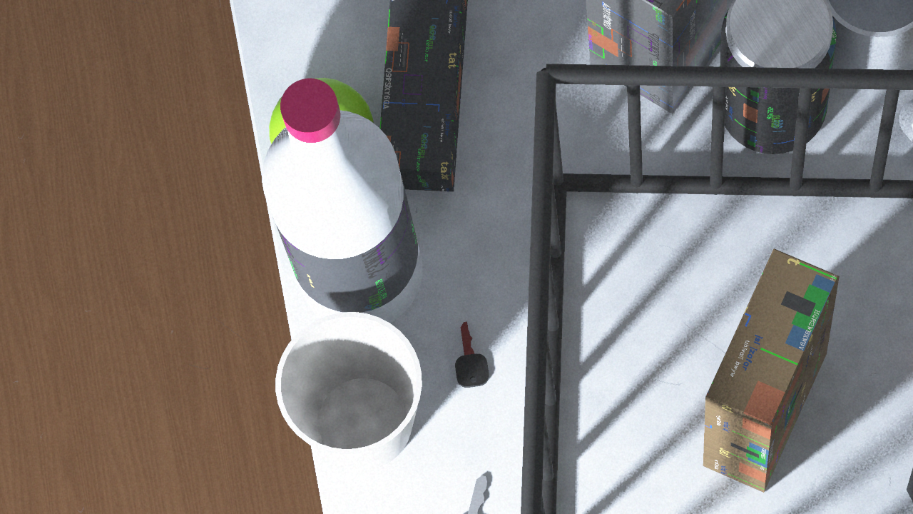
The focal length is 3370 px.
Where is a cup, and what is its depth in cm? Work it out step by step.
Position in the image: (350, 388)
Edges: (290, 342), (411, 428)
Span in the image = √((411 − 290)² + (428 − 342)²) = 148 px
Physical span ≈ 8.7 cm
Distance = focal length × physical span / span in the image = 3370 × 8.7 / 148 = 198.1 cm
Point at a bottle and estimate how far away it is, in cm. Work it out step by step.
Position in the image: (341, 208)
Edges: (274, 219), (403, 186)
Span in the image = √((403 − 274)² + (219 − 186)²) = 133 px
Physical span ≈ 7.4 cm
Distance = focal length × physical span / span in the image = 3370 × 7.4 / 133 = 187.5 cm
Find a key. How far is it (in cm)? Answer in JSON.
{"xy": [471, 363], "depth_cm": 202.0}
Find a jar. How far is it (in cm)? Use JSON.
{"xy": [775, 47], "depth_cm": 191.9}
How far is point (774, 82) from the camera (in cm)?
184.8
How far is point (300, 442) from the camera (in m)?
2.693
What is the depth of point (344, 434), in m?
2.012
